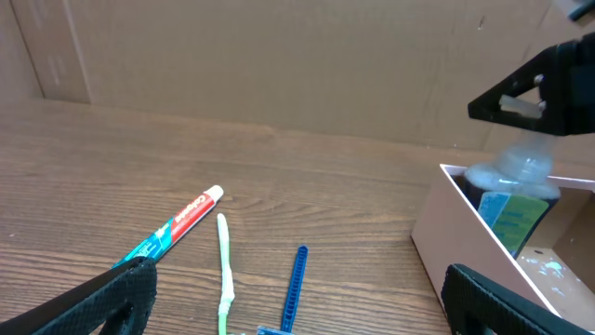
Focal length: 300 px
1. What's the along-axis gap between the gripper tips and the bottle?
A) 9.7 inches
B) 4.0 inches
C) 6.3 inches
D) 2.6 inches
C
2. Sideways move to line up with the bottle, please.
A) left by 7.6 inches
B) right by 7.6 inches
B
